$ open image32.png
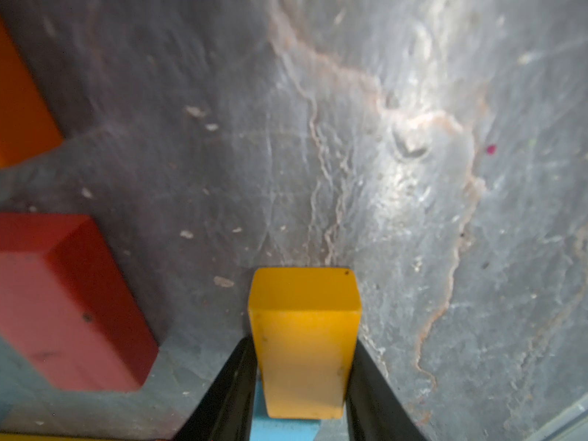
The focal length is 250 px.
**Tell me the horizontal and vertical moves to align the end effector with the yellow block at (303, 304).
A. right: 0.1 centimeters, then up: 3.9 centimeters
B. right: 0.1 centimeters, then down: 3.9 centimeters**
A

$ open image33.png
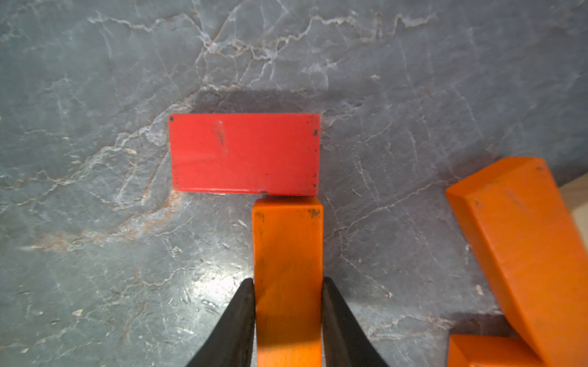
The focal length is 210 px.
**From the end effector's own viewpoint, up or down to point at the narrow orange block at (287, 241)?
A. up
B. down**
A

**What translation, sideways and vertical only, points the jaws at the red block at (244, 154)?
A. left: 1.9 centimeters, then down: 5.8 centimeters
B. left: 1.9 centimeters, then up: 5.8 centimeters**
B

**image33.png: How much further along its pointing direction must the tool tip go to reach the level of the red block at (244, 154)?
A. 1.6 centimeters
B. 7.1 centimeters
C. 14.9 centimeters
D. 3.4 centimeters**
A

